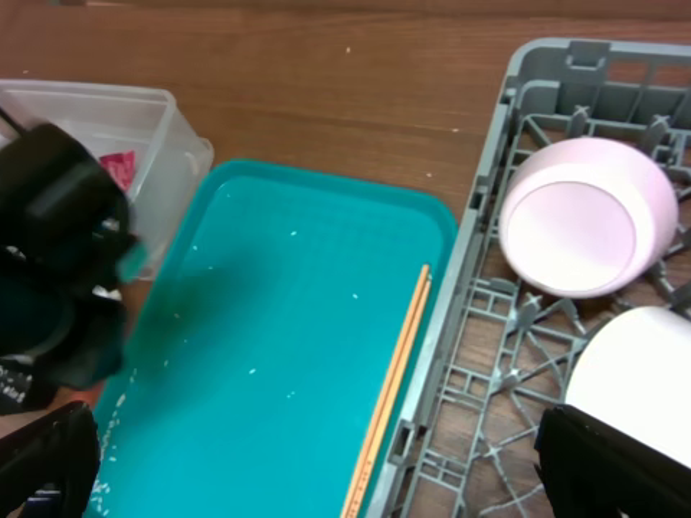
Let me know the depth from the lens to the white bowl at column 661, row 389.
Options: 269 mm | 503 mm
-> 269 mm
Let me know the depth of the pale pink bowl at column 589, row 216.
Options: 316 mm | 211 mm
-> 316 mm
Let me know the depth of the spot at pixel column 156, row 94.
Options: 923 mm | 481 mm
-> 481 mm
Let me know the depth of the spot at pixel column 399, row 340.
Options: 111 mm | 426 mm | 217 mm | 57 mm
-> 426 mm
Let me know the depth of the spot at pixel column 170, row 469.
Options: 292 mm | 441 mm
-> 441 mm
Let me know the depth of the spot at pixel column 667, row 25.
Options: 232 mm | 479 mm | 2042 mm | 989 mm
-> 479 mm
